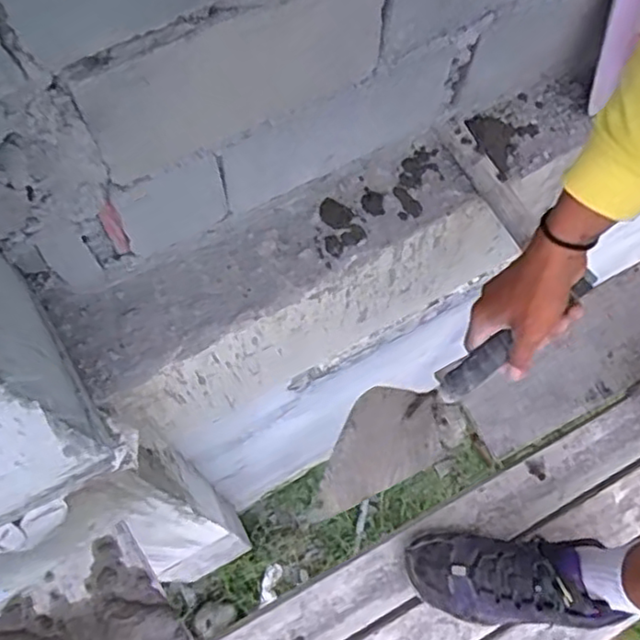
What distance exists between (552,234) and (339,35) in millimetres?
404

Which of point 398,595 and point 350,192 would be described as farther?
point 350,192

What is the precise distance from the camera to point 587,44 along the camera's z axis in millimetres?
1079

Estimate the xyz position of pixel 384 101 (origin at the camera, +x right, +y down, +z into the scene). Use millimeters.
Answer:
(93, -313, 934)

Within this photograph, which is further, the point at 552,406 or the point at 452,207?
the point at 452,207

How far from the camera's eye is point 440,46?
900 millimetres

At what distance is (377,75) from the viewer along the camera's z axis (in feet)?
2.872

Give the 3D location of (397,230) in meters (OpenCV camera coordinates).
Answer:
(0.124, -0.143, 1.037)

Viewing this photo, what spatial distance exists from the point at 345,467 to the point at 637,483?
0.449 metres

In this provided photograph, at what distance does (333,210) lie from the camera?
1.039m

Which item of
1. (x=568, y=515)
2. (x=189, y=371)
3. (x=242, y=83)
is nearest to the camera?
(x=242, y=83)

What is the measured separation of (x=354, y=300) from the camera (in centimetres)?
112.4

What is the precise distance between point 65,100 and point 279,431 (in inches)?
66.58

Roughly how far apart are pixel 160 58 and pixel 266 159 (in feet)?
0.837

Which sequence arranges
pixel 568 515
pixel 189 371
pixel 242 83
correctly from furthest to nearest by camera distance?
pixel 189 371 → pixel 568 515 → pixel 242 83

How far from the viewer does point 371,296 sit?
116.1 cm

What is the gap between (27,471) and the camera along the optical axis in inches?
28.79

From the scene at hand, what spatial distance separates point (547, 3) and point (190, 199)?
58.4 cm

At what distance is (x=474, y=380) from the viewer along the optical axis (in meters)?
0.606

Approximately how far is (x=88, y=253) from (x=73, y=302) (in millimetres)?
85

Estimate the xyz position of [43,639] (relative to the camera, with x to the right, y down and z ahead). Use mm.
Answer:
(-318, 368, 750)

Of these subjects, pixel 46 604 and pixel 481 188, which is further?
pixel 481 188

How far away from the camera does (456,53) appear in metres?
0.933
